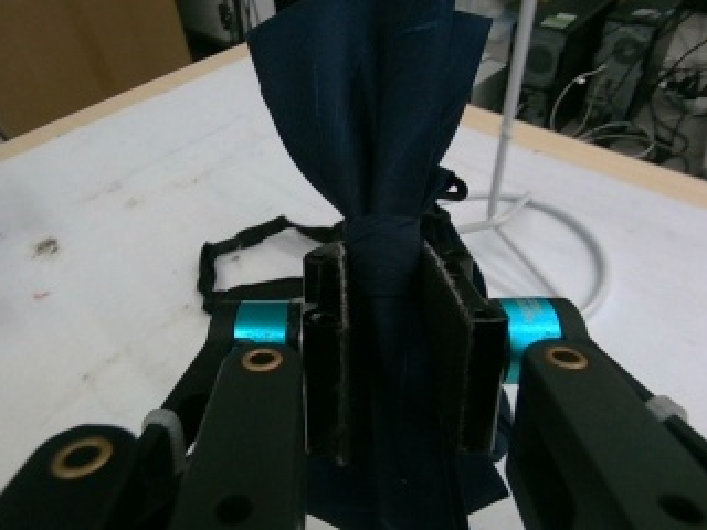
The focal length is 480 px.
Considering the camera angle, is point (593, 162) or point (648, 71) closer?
point (593, 162)

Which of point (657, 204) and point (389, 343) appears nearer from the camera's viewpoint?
point (389, 343)

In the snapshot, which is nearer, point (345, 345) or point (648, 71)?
point (345, 345)

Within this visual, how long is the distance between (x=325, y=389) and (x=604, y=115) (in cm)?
181.9

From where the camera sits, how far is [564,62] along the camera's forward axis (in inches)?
55.92

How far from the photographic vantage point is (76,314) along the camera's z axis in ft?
1.014

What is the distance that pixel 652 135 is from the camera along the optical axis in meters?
1.548

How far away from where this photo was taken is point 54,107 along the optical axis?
167.5 centimetres

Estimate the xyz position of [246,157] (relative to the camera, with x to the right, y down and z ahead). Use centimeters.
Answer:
(-9.8, -9.8, 43.4)

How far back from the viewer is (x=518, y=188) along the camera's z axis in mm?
374

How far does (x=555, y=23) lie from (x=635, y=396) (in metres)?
1.593

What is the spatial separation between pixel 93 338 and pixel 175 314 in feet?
0.170

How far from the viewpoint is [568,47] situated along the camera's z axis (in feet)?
4.543

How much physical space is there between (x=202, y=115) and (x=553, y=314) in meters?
0.487

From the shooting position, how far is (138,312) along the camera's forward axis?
0.307 meters

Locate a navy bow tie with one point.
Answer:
(363, 109)

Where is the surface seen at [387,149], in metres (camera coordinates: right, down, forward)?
(0.007, -0.023, 0.096)

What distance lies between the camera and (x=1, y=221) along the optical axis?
1.280ft
